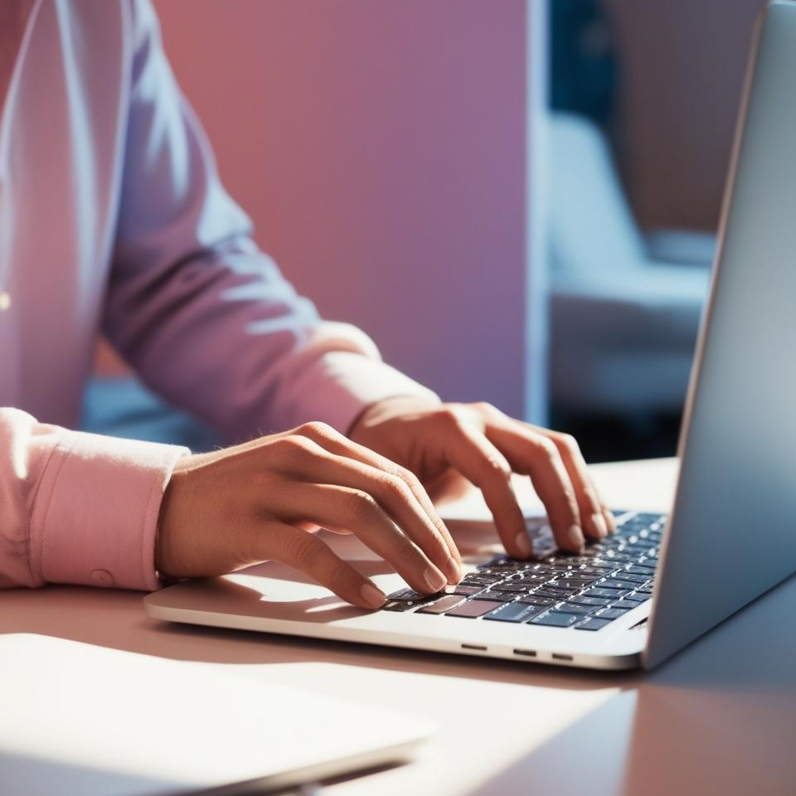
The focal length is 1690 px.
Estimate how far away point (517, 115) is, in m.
2.305
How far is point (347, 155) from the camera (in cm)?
225.3
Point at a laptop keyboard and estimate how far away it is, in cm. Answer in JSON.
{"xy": [555, 581], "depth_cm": 83.2}
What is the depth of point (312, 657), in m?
0.744
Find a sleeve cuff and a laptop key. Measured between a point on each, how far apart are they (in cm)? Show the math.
Sleeve cuff: at (100, 511), depth: about 84.8 cm
Laptop key: at (515, 612), depth: about 76.2 cm
Difference in the image plane: about 20.6 cm
Depth difference = 84.8 - 76.2 = 8.6 cm
Distance = sqrt(difference in the image plane^2 + depth difference^2) = sqrt(20.6^2 + 8.6^2) = 22.3 cm
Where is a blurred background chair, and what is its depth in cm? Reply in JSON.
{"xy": [616, 288], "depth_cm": 354.8}
